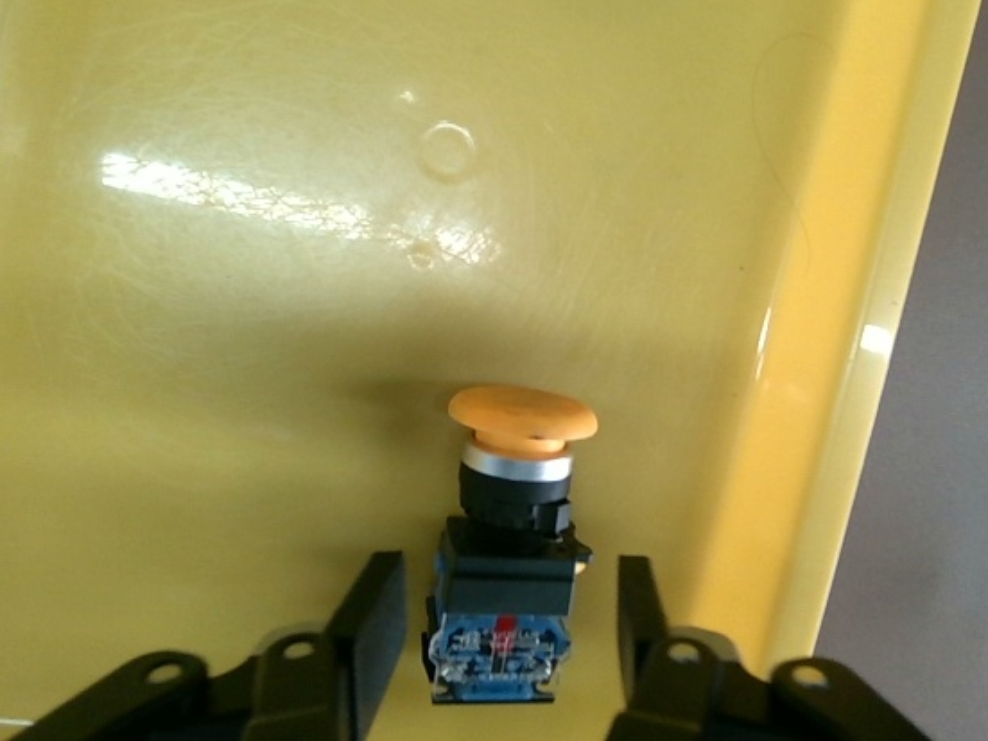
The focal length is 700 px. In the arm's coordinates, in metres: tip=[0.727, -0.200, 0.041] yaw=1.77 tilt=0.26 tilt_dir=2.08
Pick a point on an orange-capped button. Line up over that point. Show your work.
Orange-capped button: pixel (515, 528)
Going straight down, the gripper lands at: (506, 579)
Offset right in the image ≈ 0.003 m
Offset up in the image ≈ 0.013 m
Image right, in the arm's axes = (cos(yaw), sin(yaw)) = (cos(1.77), sin(1.77)) = (-0.198, 0.980)
Image up, in the arm's axes = (-sin(yaw), cos(yaw)) = (-0.980, -0.198)
Move = offset right * image right + offset up * image up = 0.003 * (-0.198, 0.980) + 0.013 * (-0.980, -0.198) = (-0.013, 0.000) m
New position = tip + move = (0.727, -0.200) + (-0.013, 0.000) = (0.714, -0.200) m
Length of the move = sqrt((-0.013)^2 + 0.000^2) = 0.013 m
Lined up to begin with (within 0.02 m)? 0.013 < 0.02, so yes
